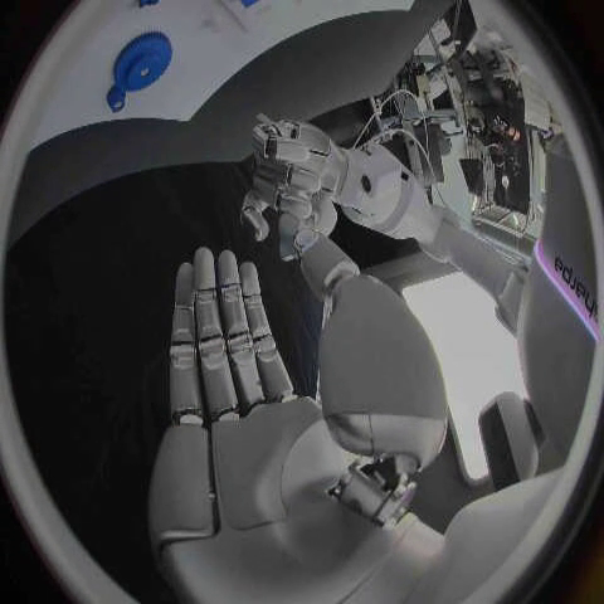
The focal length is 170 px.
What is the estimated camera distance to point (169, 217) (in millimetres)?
589

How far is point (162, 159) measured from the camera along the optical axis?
24.3 centimetres

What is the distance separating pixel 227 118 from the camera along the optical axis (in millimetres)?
265

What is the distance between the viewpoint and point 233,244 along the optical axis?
40.61 inches

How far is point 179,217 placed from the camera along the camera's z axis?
2.109ft

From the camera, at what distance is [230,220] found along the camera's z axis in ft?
3.34

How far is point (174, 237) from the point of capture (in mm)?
617

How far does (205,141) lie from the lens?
300mm
